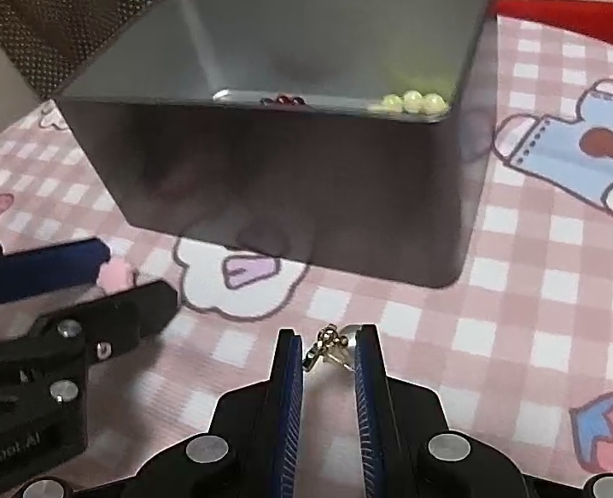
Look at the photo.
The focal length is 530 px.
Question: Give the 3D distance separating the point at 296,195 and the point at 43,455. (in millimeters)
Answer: About 101 mm apart.

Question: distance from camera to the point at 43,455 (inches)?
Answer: Approximately 4.1 in.

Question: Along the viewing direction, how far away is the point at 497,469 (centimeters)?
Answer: 6.9 cm from the camera.

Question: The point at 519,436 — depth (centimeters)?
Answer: That's 13.2 cm.

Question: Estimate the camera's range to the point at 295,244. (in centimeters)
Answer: Roughly 18.0 cm.

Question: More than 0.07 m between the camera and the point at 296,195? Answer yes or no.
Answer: Yes.

